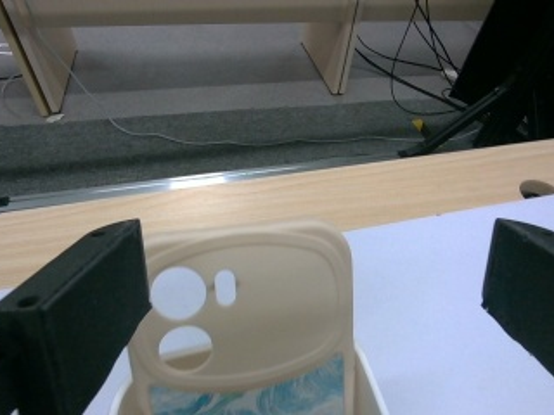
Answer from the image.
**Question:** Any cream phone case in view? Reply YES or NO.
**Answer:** YES

